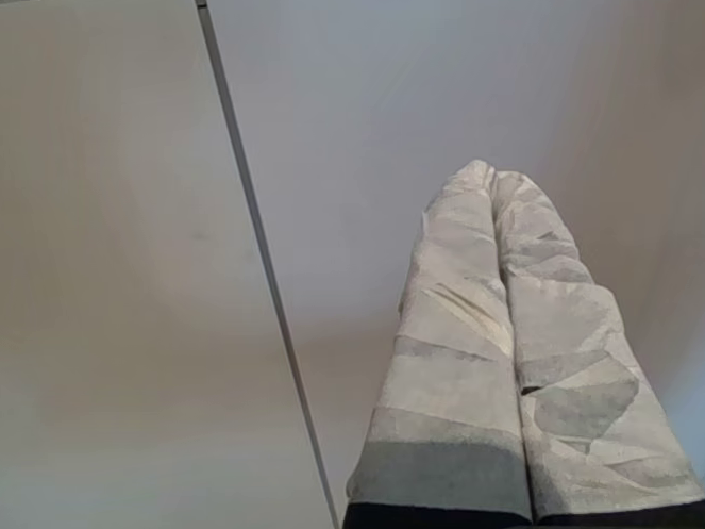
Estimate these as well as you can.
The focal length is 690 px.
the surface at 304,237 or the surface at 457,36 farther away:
The surface at 304,237.
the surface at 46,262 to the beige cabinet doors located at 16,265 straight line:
1.5 cm.
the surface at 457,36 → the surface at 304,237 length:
14.9 cm.
